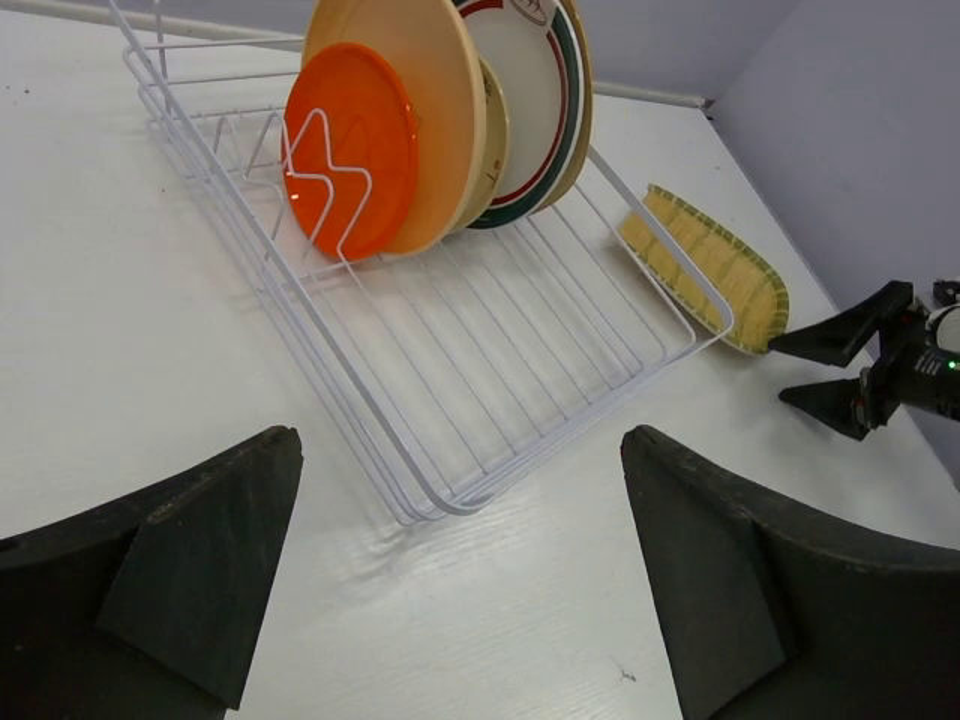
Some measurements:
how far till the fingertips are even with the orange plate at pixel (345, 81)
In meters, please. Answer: 0.342 m
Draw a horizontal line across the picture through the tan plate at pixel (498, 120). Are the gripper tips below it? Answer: yes
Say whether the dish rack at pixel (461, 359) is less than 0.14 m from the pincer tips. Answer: no
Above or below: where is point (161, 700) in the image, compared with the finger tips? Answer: below
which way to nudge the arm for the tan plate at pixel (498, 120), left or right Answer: right
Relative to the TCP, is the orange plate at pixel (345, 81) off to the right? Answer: no
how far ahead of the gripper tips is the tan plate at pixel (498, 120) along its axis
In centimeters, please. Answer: 34.0 cm
